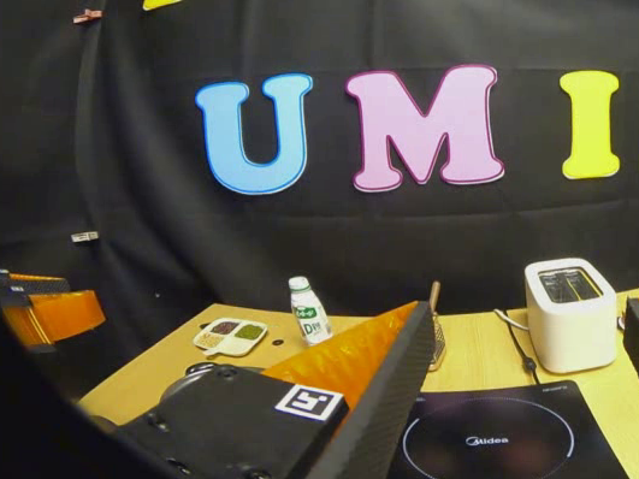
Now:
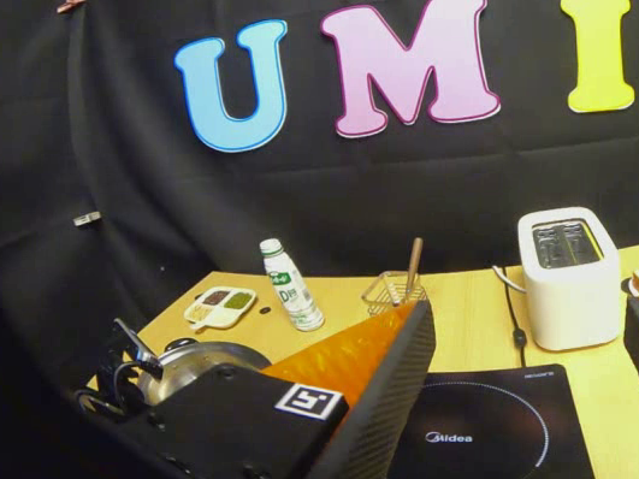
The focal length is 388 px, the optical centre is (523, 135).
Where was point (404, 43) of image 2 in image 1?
[422, 110]
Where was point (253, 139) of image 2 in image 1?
[271, 184]
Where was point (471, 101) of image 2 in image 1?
[478, 166]
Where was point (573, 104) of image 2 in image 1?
[567, 171]
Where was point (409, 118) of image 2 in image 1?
[422, 178]
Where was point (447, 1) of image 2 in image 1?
[462, 75]
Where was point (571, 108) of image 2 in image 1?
[564, 175]
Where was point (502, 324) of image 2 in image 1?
[510, 354]
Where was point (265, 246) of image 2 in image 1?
[294, 282]
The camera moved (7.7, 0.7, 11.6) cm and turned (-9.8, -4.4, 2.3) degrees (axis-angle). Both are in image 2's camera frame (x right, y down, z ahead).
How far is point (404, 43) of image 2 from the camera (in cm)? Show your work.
In image 1: (422, 110)
Lens distortion: too large to triangulate
Estimated depth ≈ 79.0 cm
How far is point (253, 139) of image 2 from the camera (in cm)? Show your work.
In image 1: (271, 184)
Lens distortion: too large to triangulate
Estimated depth ≈ 74.6 cm
